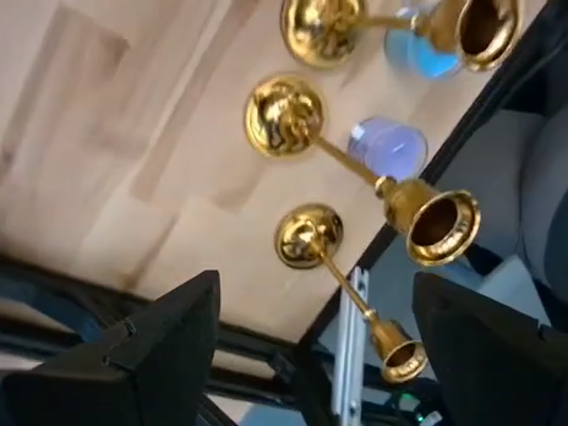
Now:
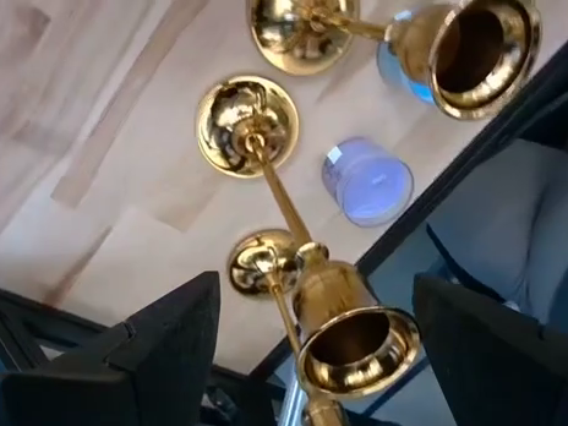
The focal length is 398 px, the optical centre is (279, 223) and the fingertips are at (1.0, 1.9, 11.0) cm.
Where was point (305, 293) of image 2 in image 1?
[394, 205]
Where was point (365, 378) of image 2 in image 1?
[448, 248]
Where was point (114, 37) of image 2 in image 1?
[177, 54]
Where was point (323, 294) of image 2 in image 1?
[406, 201]
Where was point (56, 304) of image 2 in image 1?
[134, 289]
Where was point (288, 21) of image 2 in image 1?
[316, 25]
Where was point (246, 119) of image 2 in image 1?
[287, 110]
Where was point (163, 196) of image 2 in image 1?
[219, 184]
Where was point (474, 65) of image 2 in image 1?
[480, 36]
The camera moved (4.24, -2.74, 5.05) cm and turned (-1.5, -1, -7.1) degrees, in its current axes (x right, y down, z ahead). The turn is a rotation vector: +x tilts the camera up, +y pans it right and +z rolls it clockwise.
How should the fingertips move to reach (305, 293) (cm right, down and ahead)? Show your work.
Match in image 1: (394, 205)
Lens distortion: small
With the camera's turn undone = (394, 205) rotated by (1.5, 1, 7.1) degrees = (404, 209)
Disparity in x = 404 - 305 = 99 px
Pixels from centre = 404 - 279 = 125 px
Depth = (focal length × move right - pixels from centre × move ahead) / disparity = (398 × 4.24 - 125 × 5.05) / 99 = (1687.52 - 631.25) / 99 = 1056.27 / 99 = 10.7 cm
Right of the camera = (x - centre x) × depth / focal length = (305 - 279) × 10.7 / 398 = 0.7 cm
Down from the camera = (y - centre y) × depth / focal length = (293 - 223) × 10.7 / 398 = 1.9 cm
From the fingertips = (right, down, depth) - fingertips = (0.7, 1.9, 10.7) - (1.0, 1.9, 11.0) = (-0.3, 0.0, -0.3) cm
Between the fingers? yes
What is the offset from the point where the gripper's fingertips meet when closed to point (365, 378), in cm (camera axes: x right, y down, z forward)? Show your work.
Match in image 1: (448, 248)
Lens distortion: small
With the camera's turn undone = (448, 248) rotated by (1.5, 1, 7.1) degrees = (452, 259)
Disparity in y = 259 - 378 = -119 px
Pixels from centre = 259 - 223 = 36 px
Depth = (focal length × move down - pixels from centre × move ahead) / disparity = (398 × (-2.74) - 36 × 5.05) / (-119) = (-1090.52 - 181.8) / (-119) = -1272.32 / (-119) = 10.7 cm
Right of the camera = (x - centre x) × depth / focal length = (365 - 279) × 10.7 / 398 = 2.3 cm
Down from the camera = (y - centre y) × depth / focal length = (378 - 223) × 10.7 / 398 = 4.2 cm
From the fingertips = (right, down, depth) - fingertips = (2.3, 4.2, 10.7) - (1.0, 1.9, 11.0) = (1.3, 2.3, -0.3) cm
Between the fingers? no
